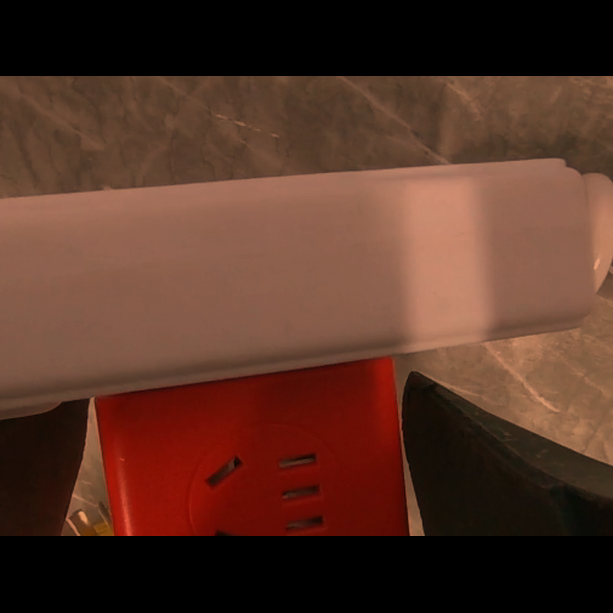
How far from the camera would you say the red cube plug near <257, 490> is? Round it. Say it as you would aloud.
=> Ten centimetres
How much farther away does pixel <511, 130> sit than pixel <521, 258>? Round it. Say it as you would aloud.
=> Seven centimetres
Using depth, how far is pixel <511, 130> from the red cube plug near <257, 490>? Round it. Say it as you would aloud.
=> Twelve centimetres
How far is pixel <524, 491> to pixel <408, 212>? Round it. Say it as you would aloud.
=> Four centimetres
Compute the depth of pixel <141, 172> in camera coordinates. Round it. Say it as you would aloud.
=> Seventeen centimetres
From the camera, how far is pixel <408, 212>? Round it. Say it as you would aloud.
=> Eight centimetres
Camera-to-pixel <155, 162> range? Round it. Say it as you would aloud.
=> Seventeen centimetres
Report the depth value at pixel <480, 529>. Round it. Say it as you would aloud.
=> Nine centimetres
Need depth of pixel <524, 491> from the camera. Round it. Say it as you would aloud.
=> Eight centimetres
